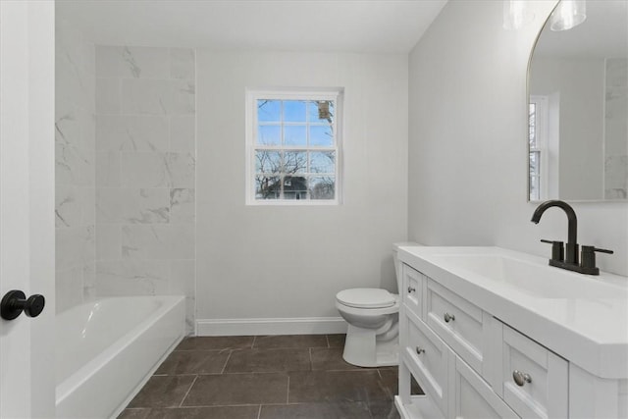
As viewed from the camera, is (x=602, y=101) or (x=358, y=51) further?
(x=358, y=51)

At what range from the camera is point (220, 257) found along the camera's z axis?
2.74 meters

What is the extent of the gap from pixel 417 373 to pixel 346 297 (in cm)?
90

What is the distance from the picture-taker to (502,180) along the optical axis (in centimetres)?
157

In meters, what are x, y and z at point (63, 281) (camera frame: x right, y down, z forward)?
(-1.89, 0.54, 2.34)

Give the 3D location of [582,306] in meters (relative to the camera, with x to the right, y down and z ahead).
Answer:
(0.60, 0.22, 0.69)

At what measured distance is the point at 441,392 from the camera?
1.16 m

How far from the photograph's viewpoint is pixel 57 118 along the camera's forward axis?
223cm

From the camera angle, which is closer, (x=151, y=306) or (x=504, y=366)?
(x=504, y=366)

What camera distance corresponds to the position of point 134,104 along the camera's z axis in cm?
266

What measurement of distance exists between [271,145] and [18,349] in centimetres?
236

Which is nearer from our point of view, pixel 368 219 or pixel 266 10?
pixel 266 10

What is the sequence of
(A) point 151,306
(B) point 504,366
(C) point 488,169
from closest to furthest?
(B) point 504,366 < (C) point 488,169 < (A) point 151,306

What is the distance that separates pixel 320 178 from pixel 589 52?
80.0 inches

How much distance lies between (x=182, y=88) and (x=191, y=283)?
66.6 inches

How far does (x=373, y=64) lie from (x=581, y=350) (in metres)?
2.70

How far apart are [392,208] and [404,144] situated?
23.1 inches

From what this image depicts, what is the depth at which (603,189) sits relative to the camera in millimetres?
1060

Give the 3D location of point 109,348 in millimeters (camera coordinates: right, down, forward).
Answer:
(-1134, 772, 1722)

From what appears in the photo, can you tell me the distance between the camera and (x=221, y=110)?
271 cm

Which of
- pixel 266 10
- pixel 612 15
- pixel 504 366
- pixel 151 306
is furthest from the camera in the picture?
pixel 151 306

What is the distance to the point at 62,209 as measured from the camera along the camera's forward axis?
2.30 metres

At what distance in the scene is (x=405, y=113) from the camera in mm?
2799
